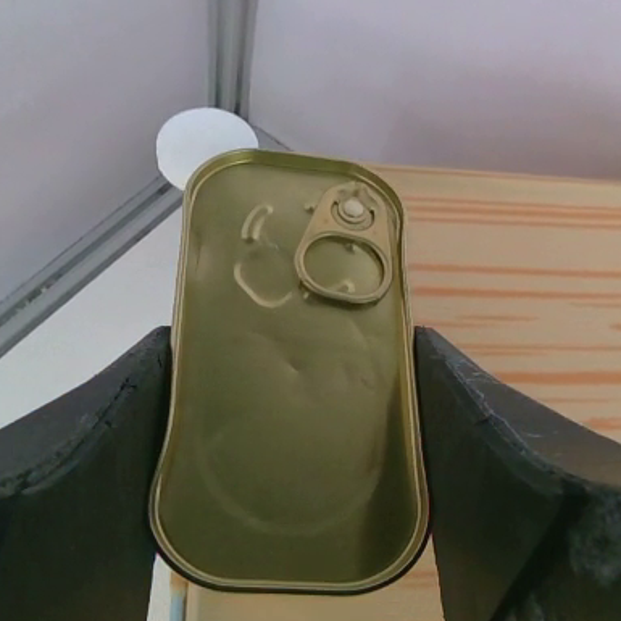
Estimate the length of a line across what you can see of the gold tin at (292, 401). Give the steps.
Physical size ~ 9.8 cm
Opposite edges: (286, 591), (300, 156)
Size in pixels = sqrt((300 - 286)**2 + (591 - 156)**2) = 435 px
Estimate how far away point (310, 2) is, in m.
0.513
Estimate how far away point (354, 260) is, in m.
0.149
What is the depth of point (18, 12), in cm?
39.4
